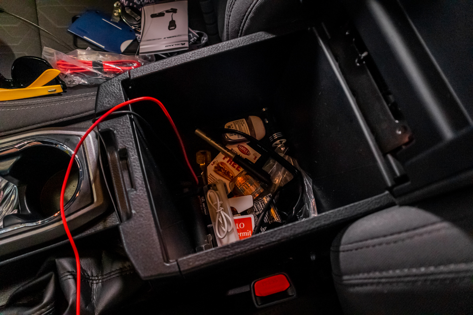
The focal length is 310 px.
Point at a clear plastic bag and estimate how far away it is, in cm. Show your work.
Pixel: (92, 64)
Endpoints: (44, 58), (153, 60)
Apparent span = √((153 − 44)² + (60 − 58)²) = 109 px
Physical span ≈ 19.0 cm
Distance from the camera = focal length × physical span / apparent span = 310 × 19.0 / 109 = 54.0 cm
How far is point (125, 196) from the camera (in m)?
0.30
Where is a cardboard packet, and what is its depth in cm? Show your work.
Pixel: (228, 165)
Endpoints: (207, 179), (252, 148)
Apparent span = √((252 − 207)² + (179 − 148)²) = 55 px
Physical span ≈ 8.3 cm
Distance from the camera = focal length × physical span / apparent span = 310 × 8.3 / 55 = 46.8 cm
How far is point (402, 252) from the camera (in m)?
0.25
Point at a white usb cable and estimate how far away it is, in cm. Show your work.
Pixel: (219, 214)
Endpoints: (210, 189), (226, 235)
Apparent span = √((226 − 210)² + (235 − 189)²) = 49 px
Physical span ≈ 6.7 cm
Distance from the camera = focal length × physical span / apparent span = 310 × 6.7 / 49 = 42.4 cm
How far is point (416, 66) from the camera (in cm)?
25.3
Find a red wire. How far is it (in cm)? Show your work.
Pixel: (105, 66)
Endpoints: (56, 66), (140, 65)
Apparent span = √((140 − 56)² + (66 − 65)²) = 84 px
Physical span ≈ 14.5 cm
Distance from the camera = focal length × physical span / apparent span = 310 × 14.5 / 84 = 53.5 cm
